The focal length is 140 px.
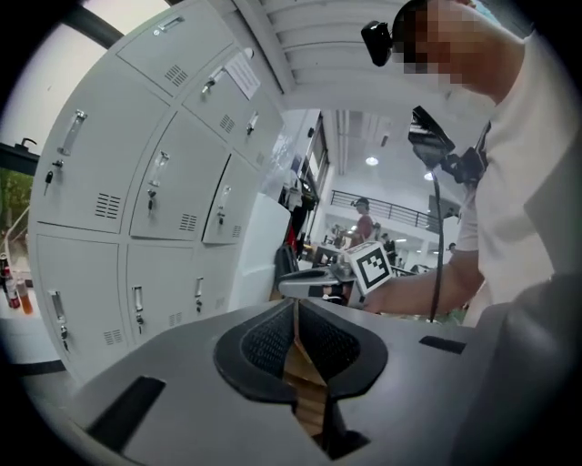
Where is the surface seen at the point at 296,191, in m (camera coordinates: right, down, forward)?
(0.012, -0.515, 1.673)

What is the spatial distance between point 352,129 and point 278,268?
202.41 inches

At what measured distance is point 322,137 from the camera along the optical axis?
4.327 metres

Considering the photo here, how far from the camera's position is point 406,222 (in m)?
5.118

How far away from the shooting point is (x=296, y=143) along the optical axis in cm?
197.8

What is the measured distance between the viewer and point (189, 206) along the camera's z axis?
447 millimetres

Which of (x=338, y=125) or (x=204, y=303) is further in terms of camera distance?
(x=338, y=125)

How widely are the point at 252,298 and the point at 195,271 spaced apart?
21.86 inches

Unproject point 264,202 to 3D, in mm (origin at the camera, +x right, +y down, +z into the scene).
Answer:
(-193, -191, 840)

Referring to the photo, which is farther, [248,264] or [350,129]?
[350,129]

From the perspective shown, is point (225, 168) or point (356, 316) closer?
point (356, 316)

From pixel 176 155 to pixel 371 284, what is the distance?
635mm

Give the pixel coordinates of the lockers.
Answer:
(119, 183)

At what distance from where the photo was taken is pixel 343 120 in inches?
138.93

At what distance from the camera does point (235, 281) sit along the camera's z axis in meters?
0.805

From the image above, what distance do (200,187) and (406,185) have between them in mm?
7139

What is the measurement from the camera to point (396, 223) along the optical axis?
5346 millimetres

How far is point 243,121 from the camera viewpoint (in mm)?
537
